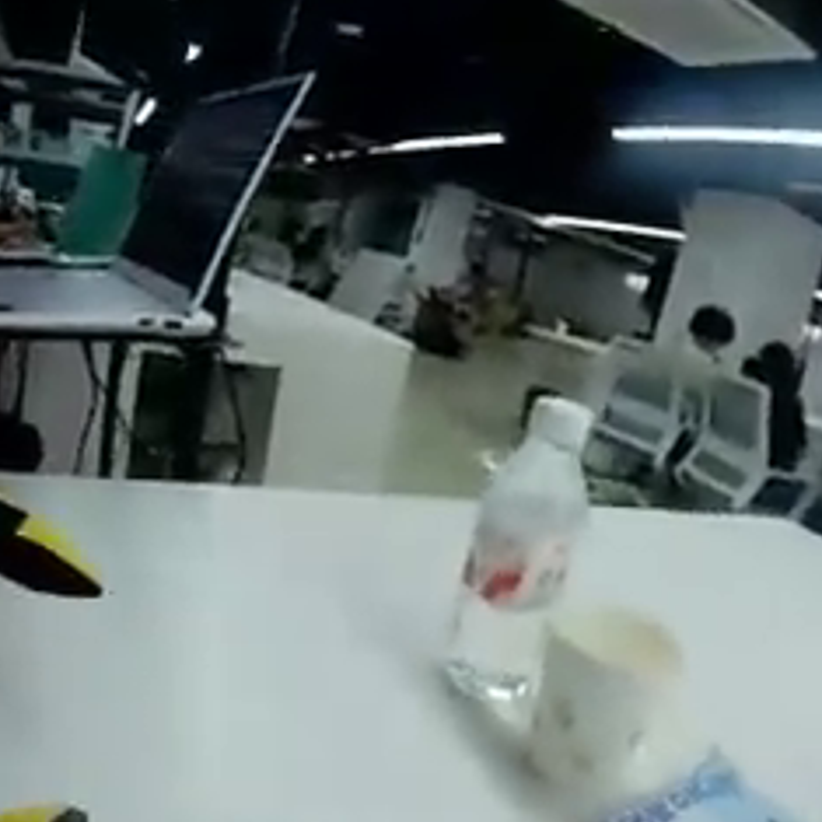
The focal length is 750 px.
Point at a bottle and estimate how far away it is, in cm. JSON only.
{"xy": [533, 512], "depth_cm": 39.2}
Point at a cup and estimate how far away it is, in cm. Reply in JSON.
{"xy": [610, 662], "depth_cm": 32.7}
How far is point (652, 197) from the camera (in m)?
5.076
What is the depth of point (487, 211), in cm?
543.2
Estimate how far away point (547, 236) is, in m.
5.387
